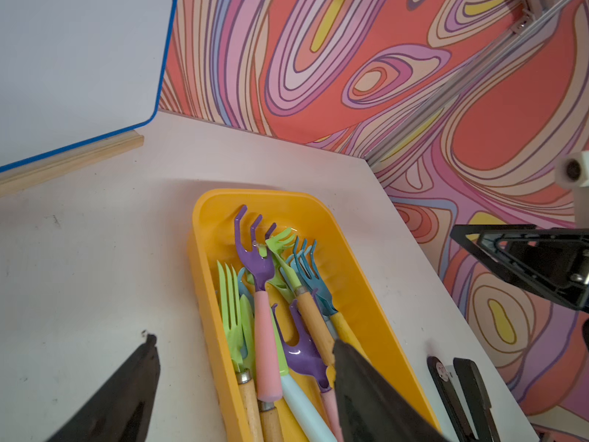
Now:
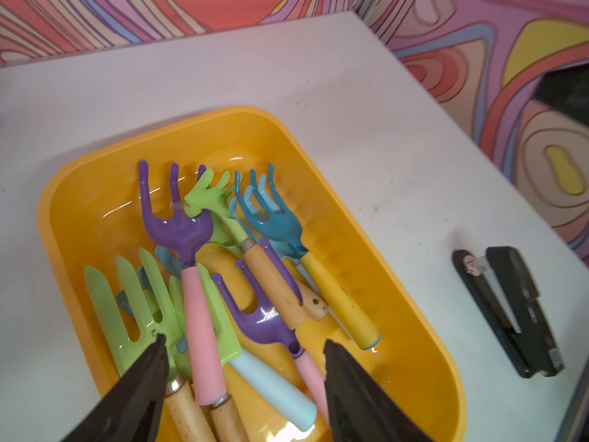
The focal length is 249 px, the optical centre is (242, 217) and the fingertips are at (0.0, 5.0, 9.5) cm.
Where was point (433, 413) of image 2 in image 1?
out of view
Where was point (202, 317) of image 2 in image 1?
[270, 331]
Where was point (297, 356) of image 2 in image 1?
[325, 390]
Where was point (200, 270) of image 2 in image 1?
[267, 296]
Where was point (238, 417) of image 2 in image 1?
[279, 426]
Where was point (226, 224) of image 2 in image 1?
[285, 270]
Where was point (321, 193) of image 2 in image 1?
[353, 271]
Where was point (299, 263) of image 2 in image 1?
[328, 320]
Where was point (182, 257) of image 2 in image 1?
[256, 282]
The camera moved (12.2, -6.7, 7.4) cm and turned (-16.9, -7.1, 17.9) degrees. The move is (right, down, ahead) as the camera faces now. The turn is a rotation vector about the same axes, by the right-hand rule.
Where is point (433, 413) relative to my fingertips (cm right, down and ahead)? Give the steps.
In image 1: out of view, so can't triangulate
Estimated depth ≈ 21.8 cm
Right of the camera ≈ 16.8 cm
Down from the camera ≈ 16.2 cm
From the fingertips = (right, down, depth) − fingertips = (16.8, 16.2, 21.8) − (0.0, 5.0, 9.5) = (16.8, 11.2, 12.3) cm
Is that point where the fingertips would close? no
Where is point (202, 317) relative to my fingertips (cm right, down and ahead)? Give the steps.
In image 1: (270, 331)
Lens distortion: small
Corrected for the turn = (270, 331) rotated by (16.9, 7.1, -17.9) degrees = (319, 236)
Disparity in x = 319 − 202 = 117 px
Pixels from centre = 319 − 242 = 77 px
Depth = (focal length × move right − pixels from centre × move ahead) / disparity = (249 × 12.2 − 77 × 7.4) / 117 = (3037.8 − 569.8) / 117 = 2468 / 117 = 21.1 cm
Right of the camera ≈ -3.4 cm
Down from the camera ≈ 8.0 cm
From the fingertips = (right, down, depth) − fingertips = (-3.4, 8.0, 21.1) − (0.0, 5.0, 9.5) = (-3.4, 3.0, 11.6) cm
Is that point where the fingertips would close? no
